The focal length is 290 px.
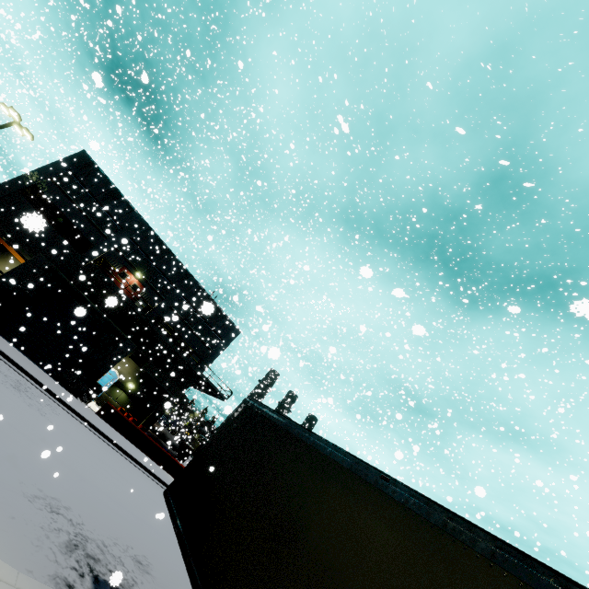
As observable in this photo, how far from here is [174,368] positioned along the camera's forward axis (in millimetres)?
31906

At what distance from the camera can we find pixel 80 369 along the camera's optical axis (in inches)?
818

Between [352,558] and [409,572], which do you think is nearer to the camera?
[409,572]

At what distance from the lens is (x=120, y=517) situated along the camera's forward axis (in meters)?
9.56

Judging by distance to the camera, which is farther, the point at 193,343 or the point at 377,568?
the point at 193,343

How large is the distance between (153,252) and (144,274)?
8.58ft

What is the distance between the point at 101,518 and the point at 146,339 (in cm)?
2429

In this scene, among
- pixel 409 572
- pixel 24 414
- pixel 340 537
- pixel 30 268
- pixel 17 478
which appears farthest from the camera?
pixel 30 268

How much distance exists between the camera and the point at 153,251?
3203 cm

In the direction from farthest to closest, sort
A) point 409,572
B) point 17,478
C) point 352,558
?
point 17,478 > point 352,558 > point 409,572

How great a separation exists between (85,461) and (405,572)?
43.3ft

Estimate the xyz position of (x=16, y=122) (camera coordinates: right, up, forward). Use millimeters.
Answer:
(-19098, 11775, 20203)

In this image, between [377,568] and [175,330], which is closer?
[377,568]

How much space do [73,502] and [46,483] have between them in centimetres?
88

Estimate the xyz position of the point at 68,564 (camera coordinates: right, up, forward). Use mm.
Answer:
(-4399, -5259, 5734)

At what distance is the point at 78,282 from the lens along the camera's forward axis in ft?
91.2

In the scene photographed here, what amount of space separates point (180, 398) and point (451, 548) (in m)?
32.0

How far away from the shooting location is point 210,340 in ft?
114

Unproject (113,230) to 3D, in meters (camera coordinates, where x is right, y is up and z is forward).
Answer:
(-18.51, 6.55, 30.14)

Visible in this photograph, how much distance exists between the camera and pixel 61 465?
9523 millimetres

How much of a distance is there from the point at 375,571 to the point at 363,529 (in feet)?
1.46

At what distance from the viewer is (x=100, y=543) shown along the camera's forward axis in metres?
7.29

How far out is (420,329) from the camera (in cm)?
401
